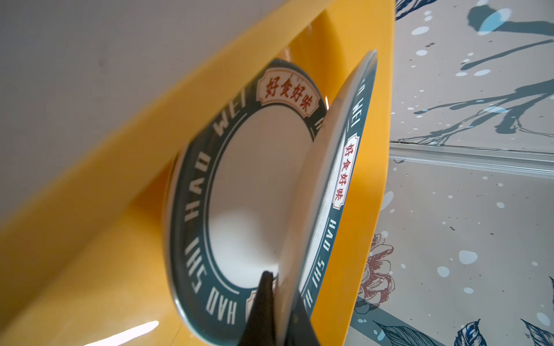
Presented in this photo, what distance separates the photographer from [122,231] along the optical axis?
0.09 m

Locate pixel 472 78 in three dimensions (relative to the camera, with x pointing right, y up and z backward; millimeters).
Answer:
(273, 117, -270)

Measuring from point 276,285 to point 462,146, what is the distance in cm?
61.8

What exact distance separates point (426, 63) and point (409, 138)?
0.30 m

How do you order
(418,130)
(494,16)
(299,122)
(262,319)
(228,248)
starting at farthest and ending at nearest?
(418,130) → (494,16) → (299,122) → (228,248) → (262,319)

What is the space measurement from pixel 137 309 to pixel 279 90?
0.14 metres

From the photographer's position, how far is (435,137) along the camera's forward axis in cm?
47.9

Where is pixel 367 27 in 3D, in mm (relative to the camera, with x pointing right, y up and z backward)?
(73, 106, -155)

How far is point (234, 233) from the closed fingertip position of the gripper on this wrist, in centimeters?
3.9

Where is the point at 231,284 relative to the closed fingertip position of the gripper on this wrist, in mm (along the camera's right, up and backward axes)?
(-27, -18, -30)

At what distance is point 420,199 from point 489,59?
390 mm

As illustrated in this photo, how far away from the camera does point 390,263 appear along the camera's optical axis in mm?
549

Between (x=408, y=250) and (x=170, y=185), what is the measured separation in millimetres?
640

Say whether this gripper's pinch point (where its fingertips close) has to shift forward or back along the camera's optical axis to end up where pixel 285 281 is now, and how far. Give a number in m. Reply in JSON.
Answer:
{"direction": "back", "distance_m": 0.020}

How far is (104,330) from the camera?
87 mm

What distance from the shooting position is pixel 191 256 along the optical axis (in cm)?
9.1

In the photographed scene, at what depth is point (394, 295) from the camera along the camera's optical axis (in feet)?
1.75

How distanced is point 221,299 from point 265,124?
10.3cm

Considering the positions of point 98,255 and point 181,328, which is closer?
point 98,255

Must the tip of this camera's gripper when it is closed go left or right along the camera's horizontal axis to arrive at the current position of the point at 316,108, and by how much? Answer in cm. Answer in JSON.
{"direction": "right", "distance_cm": 3.6}

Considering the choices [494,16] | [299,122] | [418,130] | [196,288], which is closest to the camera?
[196,288]

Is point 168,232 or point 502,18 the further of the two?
point 502,18

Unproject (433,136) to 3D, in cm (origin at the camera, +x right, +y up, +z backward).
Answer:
(38.3, 7.4, -47.4)

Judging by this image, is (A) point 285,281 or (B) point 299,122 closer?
(A) point 285,281

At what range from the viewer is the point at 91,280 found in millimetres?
80

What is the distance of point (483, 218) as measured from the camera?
46.0 centimetres

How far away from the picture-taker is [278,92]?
0.13m
